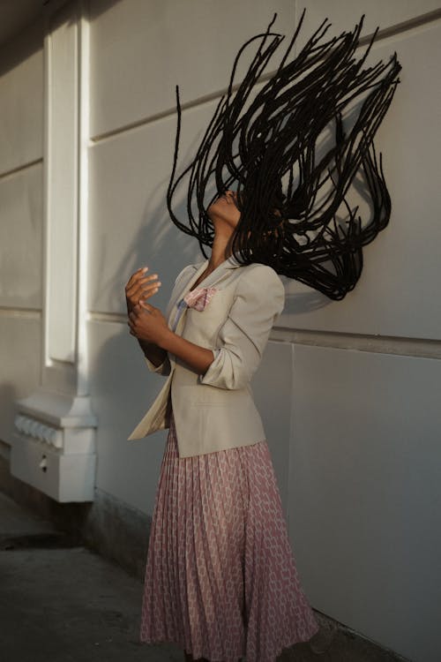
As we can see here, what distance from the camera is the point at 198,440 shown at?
9.69ft

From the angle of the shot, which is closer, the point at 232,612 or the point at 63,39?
the point at 232,612

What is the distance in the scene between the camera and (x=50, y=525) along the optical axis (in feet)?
20.9

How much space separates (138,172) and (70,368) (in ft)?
4.79

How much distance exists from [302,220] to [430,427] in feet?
2.68

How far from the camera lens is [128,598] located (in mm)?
4848

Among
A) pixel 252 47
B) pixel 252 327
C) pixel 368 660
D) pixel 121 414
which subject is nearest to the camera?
pixel 252 327

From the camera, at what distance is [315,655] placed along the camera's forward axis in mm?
3615

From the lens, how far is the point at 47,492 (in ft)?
19.4

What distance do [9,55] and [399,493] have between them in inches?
209

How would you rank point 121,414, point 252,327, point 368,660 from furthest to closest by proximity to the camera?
point 121,414
point 368,660
point 252,327

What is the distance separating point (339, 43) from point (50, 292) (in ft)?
11.2

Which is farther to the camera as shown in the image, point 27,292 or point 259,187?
point 27,292

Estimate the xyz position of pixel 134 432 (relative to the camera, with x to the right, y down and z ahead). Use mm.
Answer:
(-278, 329, 3137)

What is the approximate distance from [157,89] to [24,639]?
9.01ft

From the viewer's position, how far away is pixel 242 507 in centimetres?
296

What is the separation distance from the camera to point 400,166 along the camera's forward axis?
3.18 metres

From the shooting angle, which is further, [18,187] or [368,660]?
[18,187]

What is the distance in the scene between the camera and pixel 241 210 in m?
2.94

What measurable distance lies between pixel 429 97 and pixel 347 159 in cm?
34

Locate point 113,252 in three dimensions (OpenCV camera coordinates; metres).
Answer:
(-0.61, -0.45, 5.55)

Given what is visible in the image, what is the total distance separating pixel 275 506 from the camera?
9.84 ft

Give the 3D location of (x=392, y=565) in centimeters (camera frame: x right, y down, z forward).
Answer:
(58, 78, 325)
